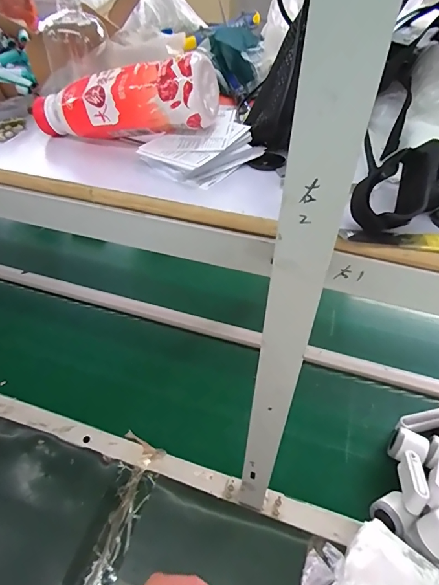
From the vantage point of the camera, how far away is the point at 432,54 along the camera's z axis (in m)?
0.350

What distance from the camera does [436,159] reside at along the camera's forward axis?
270 mm

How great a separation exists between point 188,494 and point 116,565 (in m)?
0.145

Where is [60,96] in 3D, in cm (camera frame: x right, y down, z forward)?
(-16.7, -20.6, 39.4)

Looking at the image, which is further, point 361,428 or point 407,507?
point 361,428

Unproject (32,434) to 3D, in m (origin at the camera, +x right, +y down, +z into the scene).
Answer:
(-0.359, 0.273, 0.722)

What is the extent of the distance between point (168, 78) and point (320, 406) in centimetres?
67.4

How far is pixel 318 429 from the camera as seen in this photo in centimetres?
75.1

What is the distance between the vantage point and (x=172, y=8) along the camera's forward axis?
0.660 m

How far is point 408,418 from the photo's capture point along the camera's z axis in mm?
728

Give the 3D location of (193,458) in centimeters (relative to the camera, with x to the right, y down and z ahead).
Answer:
(-4.8, 31.3, 70.8)

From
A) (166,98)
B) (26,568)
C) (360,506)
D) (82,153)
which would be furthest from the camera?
(360,506)

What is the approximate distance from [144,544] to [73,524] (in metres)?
0.132

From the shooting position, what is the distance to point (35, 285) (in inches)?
40.71

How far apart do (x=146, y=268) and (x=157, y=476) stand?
0.879m

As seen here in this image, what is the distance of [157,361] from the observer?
0.871 m

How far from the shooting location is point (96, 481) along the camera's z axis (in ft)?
2.206

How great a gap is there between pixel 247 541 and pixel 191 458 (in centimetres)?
16.6

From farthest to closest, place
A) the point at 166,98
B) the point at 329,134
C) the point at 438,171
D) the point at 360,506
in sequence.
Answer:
the point at 360,506, the point at 166,98, the point at 438,171, the point at 329,134

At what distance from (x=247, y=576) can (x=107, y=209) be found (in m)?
0.604

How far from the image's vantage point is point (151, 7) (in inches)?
25.08

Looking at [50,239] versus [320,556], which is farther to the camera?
[50,239]

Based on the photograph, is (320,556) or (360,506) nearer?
(320,556)
